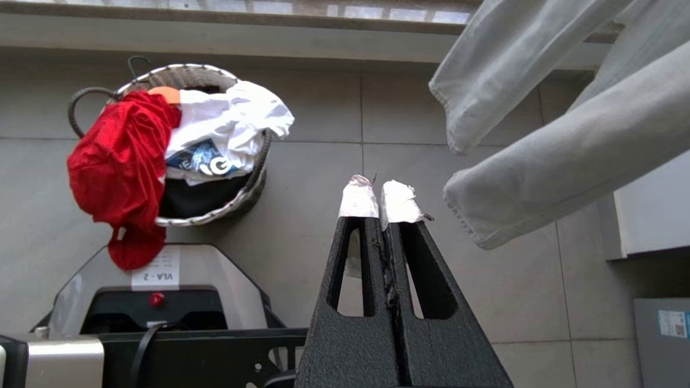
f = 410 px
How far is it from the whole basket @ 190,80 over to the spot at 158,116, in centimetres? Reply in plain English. Straight-line distance, the whole basket @ 190,80 to the spot at 158,116: 13.1 centimetres.
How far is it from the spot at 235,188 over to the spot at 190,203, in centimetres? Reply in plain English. Straight-line distance, the spot at 235,188 to the spot at 190,203: 9.2 centimetres.
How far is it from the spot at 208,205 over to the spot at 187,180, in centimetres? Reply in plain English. Straight-line distance, the spot at 208,205 to the spot at 187,180: 6.3 centimetres.
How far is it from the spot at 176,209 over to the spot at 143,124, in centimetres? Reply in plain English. Straight-line distance, the spot at 176,209 to the spot at 143,124: 17.2 centimetres.
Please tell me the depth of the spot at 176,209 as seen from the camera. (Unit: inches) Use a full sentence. From the lens, the spot at 176,209 is about 31.7 inches away.
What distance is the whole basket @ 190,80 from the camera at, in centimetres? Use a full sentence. Seen from the camera, the whole basket @ 190,80 lies at a depth of 86.6 centimetres.
